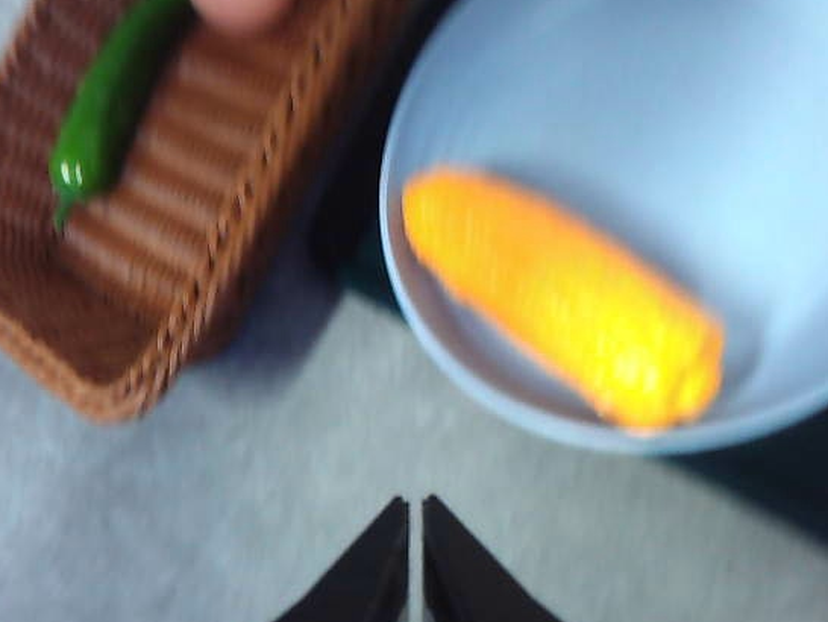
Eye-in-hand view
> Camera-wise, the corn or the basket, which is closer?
the corn
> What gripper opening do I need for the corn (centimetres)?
4.7 cm
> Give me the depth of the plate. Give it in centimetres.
24.9 cm
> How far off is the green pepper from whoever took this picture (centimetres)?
34.5 cm
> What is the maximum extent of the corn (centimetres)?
13.8 cm
